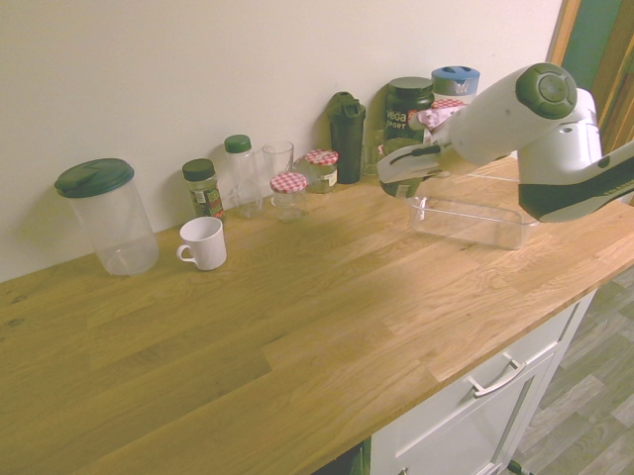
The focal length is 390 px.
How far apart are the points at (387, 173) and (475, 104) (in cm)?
16.3
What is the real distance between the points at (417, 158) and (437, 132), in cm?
5.1
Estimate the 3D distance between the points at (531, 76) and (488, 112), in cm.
5.6
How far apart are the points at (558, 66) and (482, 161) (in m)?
0.14
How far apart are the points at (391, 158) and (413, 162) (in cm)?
3.8
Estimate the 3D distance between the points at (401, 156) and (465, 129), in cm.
9.2
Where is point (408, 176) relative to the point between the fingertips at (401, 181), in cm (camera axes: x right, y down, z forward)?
-1.8, 1.1, -13.2
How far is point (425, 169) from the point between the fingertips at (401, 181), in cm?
14.3
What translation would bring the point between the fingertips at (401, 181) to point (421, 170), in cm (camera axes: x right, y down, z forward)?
0.0, 0.4, -14.6
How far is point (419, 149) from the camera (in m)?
0.56
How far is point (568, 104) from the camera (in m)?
0.43
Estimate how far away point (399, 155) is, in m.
0.58
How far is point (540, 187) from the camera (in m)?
0.49
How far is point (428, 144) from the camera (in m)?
0.59
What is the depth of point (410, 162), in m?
0.57
